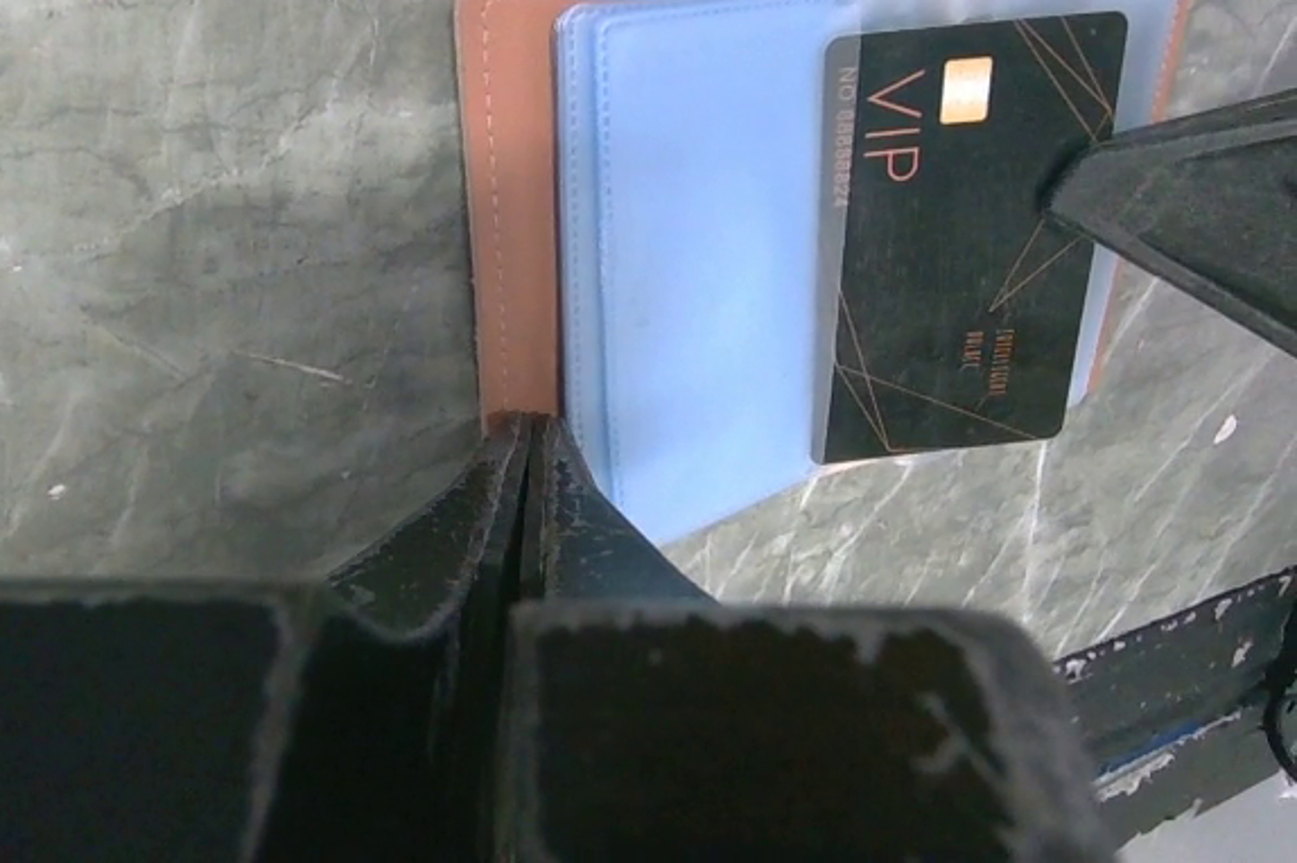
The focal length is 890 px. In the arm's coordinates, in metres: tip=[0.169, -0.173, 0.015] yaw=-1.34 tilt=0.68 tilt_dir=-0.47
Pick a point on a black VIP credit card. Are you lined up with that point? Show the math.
Black VIP credit card: pixel (970, 242)
Going straight down, the gripper lands at: (554, 415)
Offset right in the image ~ 0.081 m
Offset up in the image ~ 0.025 m
Image right, in the arm's axes = (cos(yaw), sin(yaw)) = (cos(-1.34), sin(-1.34)) = (0.229, -0.973)
Image up, in the arm's axes = (-sin(yaw), cos(yaw)) = (0.973, 0.229)
Move = offset right * image right + offset up * image up = 0.081 * (0.229, -0.973) + 0.025 * (0.973, 0.229) = (0.043, -0.073) m
New position = tip + move = (0.169, -0.173) + (0.043, -0.073) = (0.212, -0.246) m
Distance to move = sqrt(0.043**2 + (-0.073)**2) = 0.085 m
Lined up (within 0.02 m)? 0.085 >= 0.02, so no
